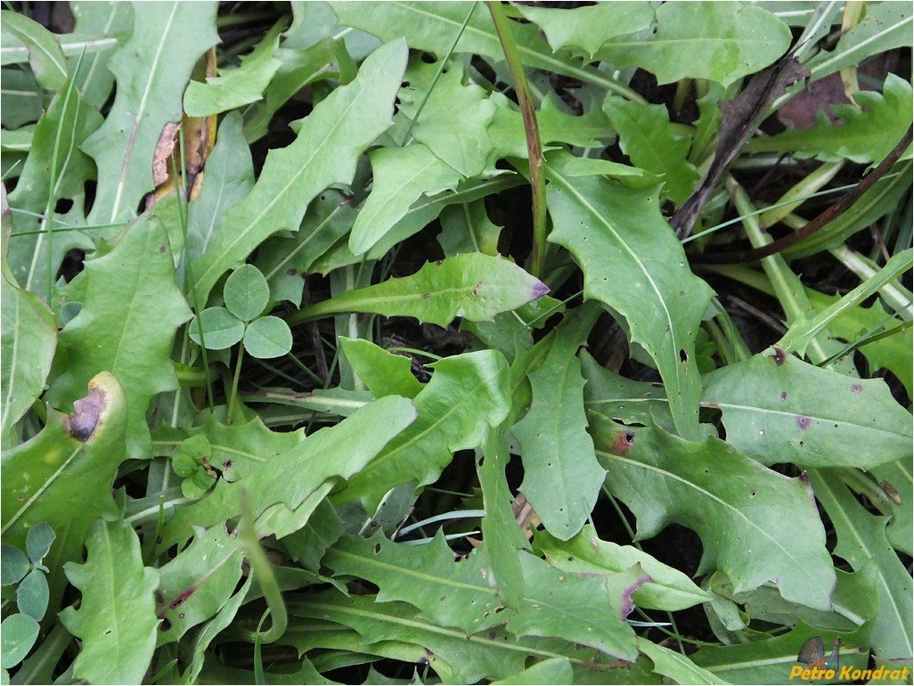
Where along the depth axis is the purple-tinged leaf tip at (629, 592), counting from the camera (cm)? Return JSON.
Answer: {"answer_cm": 26.5}
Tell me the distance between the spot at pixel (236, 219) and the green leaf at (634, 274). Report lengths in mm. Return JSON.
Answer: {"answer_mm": 113}
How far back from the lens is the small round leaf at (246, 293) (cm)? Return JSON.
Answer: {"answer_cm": 31.4}
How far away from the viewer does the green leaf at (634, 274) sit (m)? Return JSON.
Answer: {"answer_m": 0.302}
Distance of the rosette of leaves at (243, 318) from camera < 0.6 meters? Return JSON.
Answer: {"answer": true}
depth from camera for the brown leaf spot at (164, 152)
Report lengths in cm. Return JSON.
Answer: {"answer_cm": 33.4}
